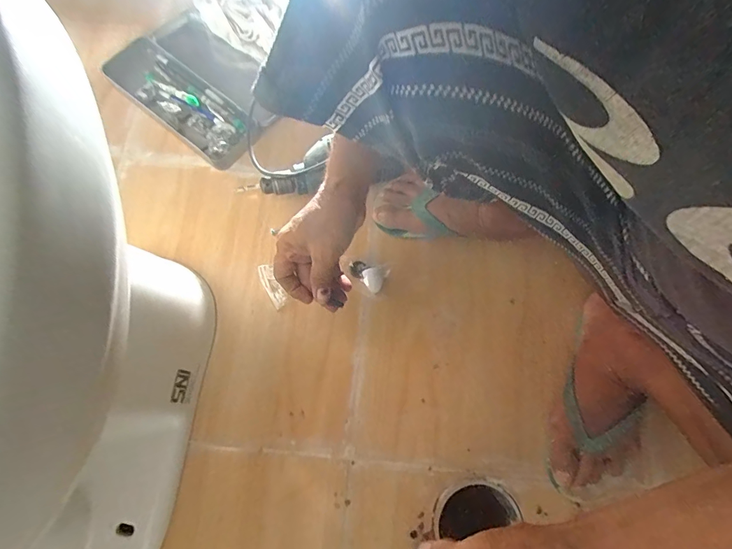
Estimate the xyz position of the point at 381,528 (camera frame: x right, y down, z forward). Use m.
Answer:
(0.020, 0.322, 0.514)

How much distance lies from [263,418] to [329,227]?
279 millimetres

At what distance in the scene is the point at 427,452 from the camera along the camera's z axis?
1.769ft

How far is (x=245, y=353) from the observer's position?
55.5 cm

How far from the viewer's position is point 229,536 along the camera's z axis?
1.663ft

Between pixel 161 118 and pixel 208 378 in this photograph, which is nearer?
pixel 208 378

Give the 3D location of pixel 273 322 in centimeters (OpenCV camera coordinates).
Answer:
(-13.0, 6.8, 57.4)

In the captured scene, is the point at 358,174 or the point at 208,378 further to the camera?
the point at 208,378

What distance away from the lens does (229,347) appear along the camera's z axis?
1.822ft

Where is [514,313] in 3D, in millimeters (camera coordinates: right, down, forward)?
(217, 57, 594)

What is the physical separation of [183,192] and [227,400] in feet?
1.054

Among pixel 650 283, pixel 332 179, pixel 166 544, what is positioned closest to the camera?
pixel 650 283

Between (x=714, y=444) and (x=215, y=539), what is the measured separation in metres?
0.558

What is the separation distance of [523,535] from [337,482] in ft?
0.769

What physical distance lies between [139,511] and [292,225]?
0.394m

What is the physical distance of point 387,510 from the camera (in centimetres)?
51.9

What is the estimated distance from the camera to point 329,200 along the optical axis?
430 millimetres

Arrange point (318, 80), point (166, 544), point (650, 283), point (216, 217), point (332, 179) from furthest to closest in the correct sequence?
point (216, 217) → point (166, 544) → point (332, 179) → point (650, 283) → point (318, 80)

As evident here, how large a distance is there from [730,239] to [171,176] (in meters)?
0.660

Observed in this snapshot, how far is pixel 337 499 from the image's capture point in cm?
51.8

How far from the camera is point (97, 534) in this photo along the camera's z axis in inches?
18.27

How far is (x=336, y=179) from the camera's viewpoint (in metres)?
0.431
